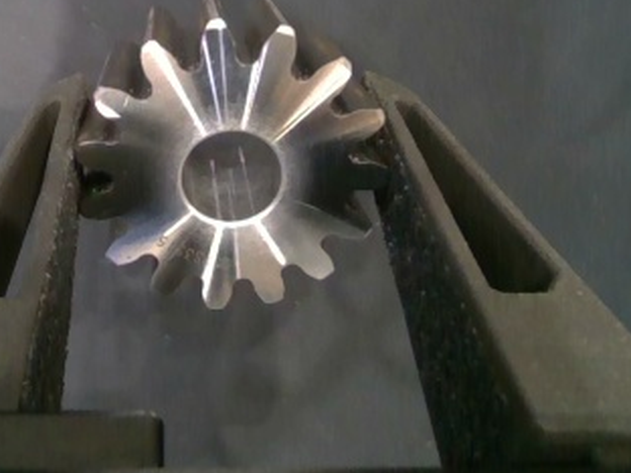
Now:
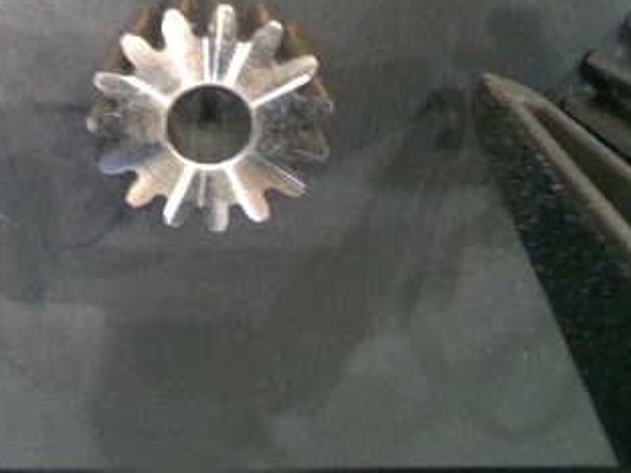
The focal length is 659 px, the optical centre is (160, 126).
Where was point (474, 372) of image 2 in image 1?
[132, 360]
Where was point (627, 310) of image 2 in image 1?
on the gripper
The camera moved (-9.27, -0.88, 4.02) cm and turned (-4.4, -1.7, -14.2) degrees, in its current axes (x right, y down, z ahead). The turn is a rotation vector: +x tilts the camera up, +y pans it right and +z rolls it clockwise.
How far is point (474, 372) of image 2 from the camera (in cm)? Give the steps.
Match in image 1: (132, 360)
Lens distortion: small
Without the rotation = (132, 360) rotated by (4.4, 1.7, 14.2) degrees = (103, 293)
Shift in x = 103 − 474 = -371 px
Pixels from centre = 103 − 160 = -57 px
Depth = (focal length × move right − pixels from centre × move ahead) ÷ shift = (659 × (-9.27) − (-57) × 4.02) ÷ (-371) = (-6108.93 − (-229.14)) ÷ (-371) = -5879.79 ÷ (-371) = 15.8 cm
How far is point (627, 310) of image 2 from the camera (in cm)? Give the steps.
Match in image 1: it moves with the camera, so can't triangulate
Depth ≈ 7.9 cm
